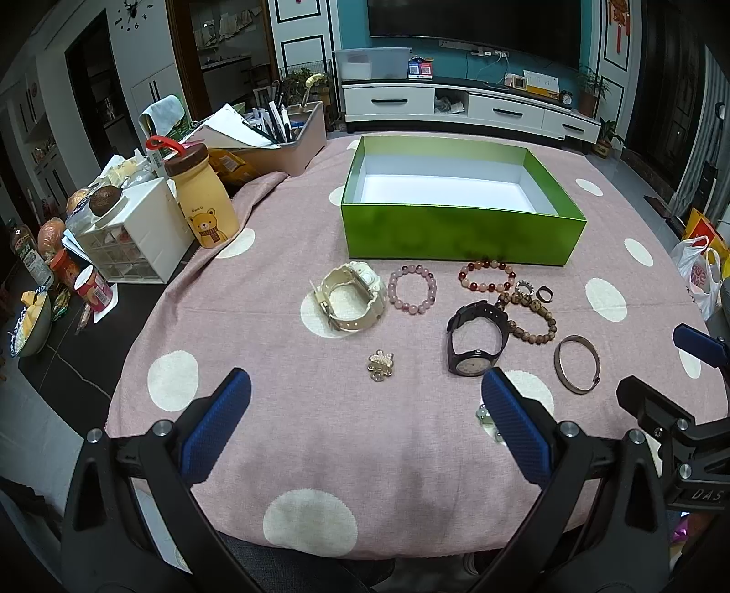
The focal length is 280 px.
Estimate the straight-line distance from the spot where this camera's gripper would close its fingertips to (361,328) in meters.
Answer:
0.120

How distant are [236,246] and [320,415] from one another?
25.5 centimetres

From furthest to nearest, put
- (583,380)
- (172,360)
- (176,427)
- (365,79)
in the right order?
(365,79) > (172,360) > (583,380) > (176,427)

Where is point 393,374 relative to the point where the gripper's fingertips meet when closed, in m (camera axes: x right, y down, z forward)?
(0.024, 0.037, 0.097)

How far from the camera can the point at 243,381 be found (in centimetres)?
10.0

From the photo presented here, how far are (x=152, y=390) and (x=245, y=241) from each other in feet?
0.740

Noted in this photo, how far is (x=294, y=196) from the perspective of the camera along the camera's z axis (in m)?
0.419

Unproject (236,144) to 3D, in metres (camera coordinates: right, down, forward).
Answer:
(-0.200, -0.225, 0.361)

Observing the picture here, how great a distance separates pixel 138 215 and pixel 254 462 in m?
0.309

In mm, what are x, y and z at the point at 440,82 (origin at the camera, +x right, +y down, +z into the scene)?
(497, -1355, 1422)

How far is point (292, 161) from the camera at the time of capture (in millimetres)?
449

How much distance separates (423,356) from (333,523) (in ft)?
0.523

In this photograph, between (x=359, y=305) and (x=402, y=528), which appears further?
(x=359, y=305)

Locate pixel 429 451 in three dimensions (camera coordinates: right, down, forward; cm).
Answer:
(4.9, 12.3, 18.2)

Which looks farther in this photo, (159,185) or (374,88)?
(374,88)

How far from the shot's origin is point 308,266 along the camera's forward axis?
1.036ft

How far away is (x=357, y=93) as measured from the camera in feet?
4.926

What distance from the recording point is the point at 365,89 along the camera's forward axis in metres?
1.472

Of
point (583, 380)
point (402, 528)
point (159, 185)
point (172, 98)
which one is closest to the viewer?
point (402, 528)

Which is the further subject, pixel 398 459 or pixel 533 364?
pixel 533 364

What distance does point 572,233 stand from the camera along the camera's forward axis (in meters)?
0.248

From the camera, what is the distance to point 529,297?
25.6 centimetres

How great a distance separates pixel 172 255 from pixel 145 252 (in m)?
0.054

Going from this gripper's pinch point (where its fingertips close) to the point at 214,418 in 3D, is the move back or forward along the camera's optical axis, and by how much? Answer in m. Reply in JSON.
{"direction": "back", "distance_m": 0.056}

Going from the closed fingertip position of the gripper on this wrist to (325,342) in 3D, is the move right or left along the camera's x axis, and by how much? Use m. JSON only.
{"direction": "left", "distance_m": 0.036}

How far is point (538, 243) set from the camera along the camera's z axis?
26.8cm

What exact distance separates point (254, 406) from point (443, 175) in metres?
0.423
